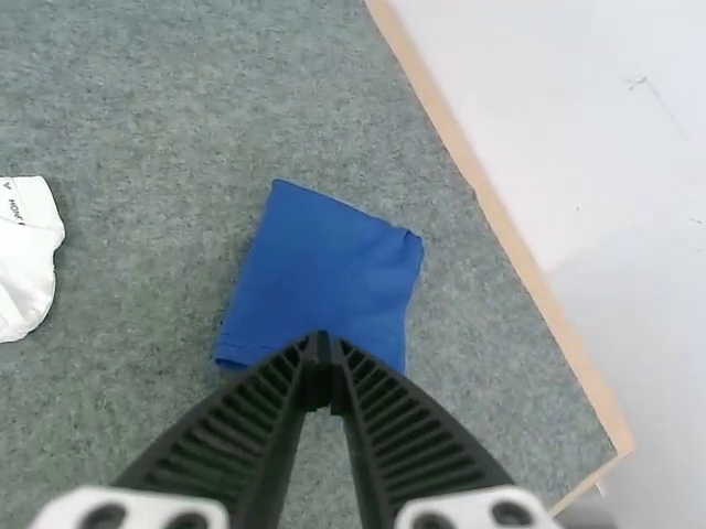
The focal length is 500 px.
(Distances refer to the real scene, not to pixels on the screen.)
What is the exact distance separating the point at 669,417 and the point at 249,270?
428 millimetres

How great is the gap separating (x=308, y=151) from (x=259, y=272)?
152 mm

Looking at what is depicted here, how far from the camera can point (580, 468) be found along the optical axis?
423mm

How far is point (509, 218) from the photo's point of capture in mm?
541

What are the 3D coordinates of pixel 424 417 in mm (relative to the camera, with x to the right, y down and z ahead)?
(15, 31, 100)

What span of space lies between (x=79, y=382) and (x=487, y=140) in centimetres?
46.2

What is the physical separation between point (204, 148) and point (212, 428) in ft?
1.198

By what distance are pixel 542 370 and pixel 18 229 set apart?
0.429 metres

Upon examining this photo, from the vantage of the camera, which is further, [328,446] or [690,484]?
[690,484]

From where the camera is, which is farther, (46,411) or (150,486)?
(46,411)

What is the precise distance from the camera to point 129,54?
43.7cm

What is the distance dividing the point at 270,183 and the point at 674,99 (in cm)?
34.1

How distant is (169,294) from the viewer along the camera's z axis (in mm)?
357

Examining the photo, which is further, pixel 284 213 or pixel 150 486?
pixel 284 213

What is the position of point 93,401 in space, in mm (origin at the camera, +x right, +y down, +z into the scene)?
(-157, 87, 310)

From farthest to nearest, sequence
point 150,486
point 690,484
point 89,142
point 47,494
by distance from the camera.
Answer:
point 690,484
point 89,142
point 47,494
point 150,486

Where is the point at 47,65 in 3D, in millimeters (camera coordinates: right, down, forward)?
(-241, -156, 403)

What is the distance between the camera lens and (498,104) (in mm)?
544

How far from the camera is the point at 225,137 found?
0.437m

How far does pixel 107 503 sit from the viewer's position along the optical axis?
7.2cm

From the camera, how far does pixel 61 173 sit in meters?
0.368

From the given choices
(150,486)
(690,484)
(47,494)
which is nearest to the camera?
(150,486)

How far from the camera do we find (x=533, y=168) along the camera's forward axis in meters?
0.531
